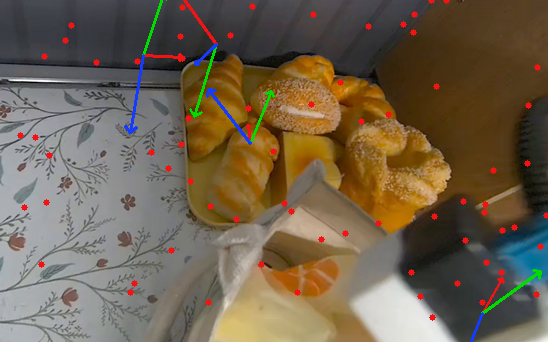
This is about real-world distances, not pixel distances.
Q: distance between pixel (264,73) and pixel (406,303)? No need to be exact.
I'd say 0.47 metres.
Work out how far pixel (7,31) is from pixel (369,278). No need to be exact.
About 0.48 metres, straight-line.
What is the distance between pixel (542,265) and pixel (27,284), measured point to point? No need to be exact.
Looks like 0.39 metres.
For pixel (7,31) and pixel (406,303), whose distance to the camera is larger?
The farther one is pixel (7,31).
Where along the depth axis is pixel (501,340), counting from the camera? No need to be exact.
Approximately 0.13 metres.
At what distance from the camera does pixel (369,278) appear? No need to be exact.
0.14 metres, roughly.
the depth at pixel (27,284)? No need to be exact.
Estimated at 0.36 metres.
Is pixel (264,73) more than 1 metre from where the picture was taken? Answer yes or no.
No.
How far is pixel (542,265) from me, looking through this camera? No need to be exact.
Roughly 0.13 metres.
